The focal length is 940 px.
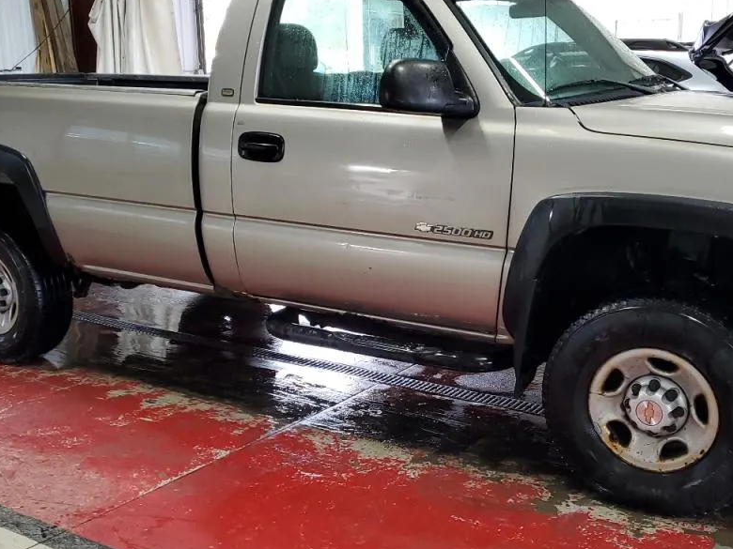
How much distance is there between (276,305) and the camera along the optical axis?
4.21 metres

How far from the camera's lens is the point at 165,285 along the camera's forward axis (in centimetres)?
453

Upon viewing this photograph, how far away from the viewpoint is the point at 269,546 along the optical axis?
3201mm

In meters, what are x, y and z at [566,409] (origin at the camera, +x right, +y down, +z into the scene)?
(0.73, 0.49, 3.40)

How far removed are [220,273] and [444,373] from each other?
4.80ft

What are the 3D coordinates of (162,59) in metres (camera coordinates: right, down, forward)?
(-2.63, -2.77, 12.35)

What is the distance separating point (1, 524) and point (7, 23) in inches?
399

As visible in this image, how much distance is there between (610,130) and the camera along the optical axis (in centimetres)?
322

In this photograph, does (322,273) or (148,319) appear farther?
(148,319)

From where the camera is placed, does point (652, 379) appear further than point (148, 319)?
No

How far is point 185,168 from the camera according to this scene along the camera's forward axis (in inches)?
162

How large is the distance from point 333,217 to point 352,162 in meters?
0.24

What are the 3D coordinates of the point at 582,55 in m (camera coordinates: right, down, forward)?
(0.89, -0.91, 3.89)

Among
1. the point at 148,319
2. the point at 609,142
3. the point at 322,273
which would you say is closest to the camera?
the point at 609,142

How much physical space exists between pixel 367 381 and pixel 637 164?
2207mm

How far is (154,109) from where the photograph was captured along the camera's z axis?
4190mm

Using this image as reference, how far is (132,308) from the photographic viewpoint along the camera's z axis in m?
6.51

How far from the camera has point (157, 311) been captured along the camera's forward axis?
6.42 meters

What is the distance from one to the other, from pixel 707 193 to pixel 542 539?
4.25 ft

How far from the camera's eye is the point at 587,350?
3.31 meters

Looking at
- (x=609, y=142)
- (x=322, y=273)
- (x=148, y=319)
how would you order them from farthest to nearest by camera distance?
(x=148, y=319)
(x=322, y=273)
(x=609, y=142)

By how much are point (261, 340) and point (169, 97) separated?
1883mm
